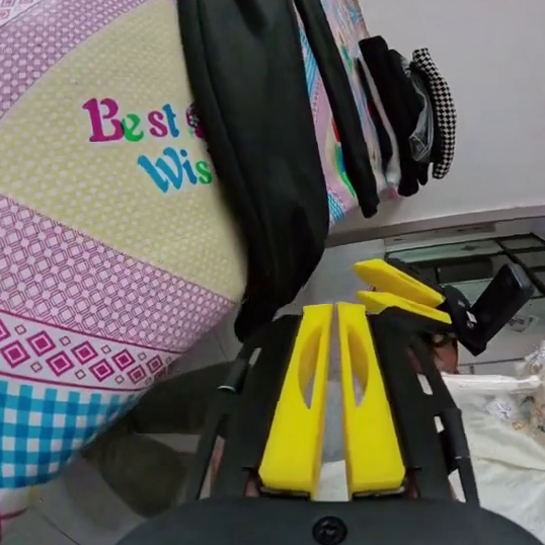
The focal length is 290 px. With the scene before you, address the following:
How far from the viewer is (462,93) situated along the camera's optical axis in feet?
3.458

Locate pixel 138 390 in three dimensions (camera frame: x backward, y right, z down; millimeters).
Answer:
(-137, -74, 58)

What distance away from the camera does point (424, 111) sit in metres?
0.854

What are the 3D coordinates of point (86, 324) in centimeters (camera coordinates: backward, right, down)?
(-11.7, -8.5, 2.0)

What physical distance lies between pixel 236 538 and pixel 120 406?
4.40 inches

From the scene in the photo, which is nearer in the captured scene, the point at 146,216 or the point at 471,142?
the point at 146,216

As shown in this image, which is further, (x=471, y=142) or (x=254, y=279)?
(x=471, y=142)

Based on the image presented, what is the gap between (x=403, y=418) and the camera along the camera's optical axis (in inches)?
2.55

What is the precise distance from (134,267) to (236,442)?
10.8 centimetres

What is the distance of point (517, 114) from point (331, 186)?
1407 millimetres

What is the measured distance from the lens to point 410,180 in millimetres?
1012

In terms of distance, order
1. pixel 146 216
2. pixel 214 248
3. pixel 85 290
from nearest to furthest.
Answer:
pixel 85 290, pixel 146 216, pixel 214 248

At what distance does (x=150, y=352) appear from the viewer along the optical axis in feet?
0.471

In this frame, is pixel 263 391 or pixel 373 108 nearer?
pixel 263 391

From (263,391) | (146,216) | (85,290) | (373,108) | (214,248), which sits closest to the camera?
(263,391)

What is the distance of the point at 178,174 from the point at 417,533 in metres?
0.196

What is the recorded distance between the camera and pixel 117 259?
0.135m

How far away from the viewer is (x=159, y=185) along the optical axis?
16.1 cm

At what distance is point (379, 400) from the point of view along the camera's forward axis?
72mm

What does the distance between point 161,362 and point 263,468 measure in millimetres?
108

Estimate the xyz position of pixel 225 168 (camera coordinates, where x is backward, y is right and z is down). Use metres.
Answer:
(-0.201, -0.035, -0.074)

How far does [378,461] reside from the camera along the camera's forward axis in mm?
56
